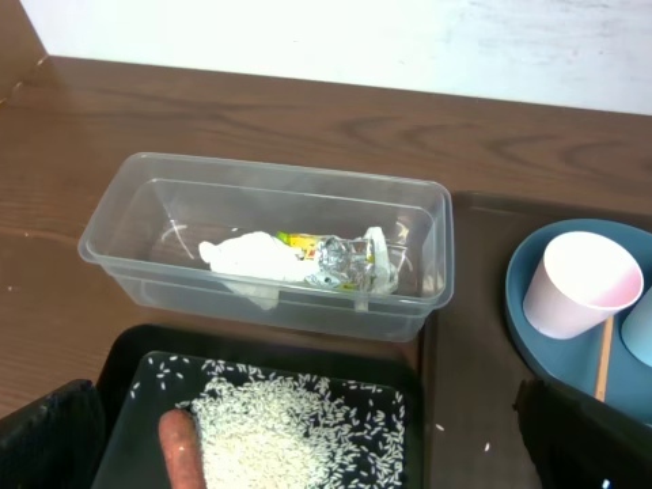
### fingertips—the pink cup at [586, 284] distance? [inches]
About 15.1 in from the pink cup at [586, 284].

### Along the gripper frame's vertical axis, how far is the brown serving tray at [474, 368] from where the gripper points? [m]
In the gripper frame, the vertical correction needed to align with the brown serving tray at [474, 368] is 0.207 m down.

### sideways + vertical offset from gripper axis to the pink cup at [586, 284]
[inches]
The in-plane displacement from the gripper axis to the pink cup at [586, 284] amounts to 9.7 in right and 5.1 in down.

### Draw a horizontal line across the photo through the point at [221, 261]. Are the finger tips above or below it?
In the photo, the finger tips are below the point at [221, 261].

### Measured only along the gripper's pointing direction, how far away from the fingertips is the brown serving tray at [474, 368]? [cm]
About 24.2 cm, forward only.

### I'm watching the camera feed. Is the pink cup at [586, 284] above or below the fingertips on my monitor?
In the photo, the pink cup at [586, 284] is above the fingertips.

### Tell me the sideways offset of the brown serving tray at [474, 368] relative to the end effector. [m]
Roughly 0.153 m right for the brown serving tray at [474, 368].

